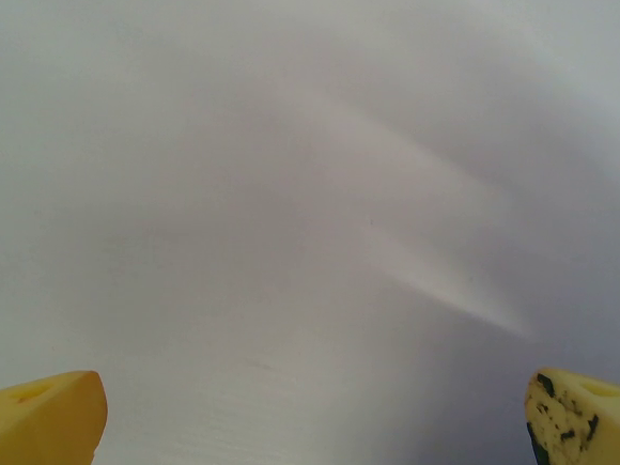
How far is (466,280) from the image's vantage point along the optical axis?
0.696 feet

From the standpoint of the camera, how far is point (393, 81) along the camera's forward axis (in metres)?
0.219

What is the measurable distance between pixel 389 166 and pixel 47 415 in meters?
0.172

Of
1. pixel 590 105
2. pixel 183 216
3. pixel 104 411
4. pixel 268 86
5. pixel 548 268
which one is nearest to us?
pixel 104 411

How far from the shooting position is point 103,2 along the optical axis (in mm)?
172

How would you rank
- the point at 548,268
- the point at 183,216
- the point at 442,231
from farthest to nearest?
the point at 548,268, the point at 442,231, the point at 183,216

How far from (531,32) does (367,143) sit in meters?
0.157

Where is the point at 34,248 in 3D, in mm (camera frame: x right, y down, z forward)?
(-97, 6, 146)

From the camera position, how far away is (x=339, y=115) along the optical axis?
20.3cm

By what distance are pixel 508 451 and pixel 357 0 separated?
241 mm

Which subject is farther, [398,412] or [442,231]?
[442,231]

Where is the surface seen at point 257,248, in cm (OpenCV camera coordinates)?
(-2.2, 0.7, 17.5)

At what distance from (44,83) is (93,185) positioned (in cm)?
4.3

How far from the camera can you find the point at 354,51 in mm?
214

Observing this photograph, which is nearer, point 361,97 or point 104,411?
point 104,411

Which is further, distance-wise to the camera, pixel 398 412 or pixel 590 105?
pixel 590 105

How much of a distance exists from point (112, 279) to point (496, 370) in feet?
0.599

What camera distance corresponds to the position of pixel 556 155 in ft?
0.838

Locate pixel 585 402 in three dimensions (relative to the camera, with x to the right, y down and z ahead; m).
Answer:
(0.049, 0.030, 0.074)

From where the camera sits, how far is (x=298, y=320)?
0.578 feet

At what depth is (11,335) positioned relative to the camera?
0.139 meters

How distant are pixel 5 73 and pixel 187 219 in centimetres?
8.4

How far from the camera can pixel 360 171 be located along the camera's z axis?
201mm
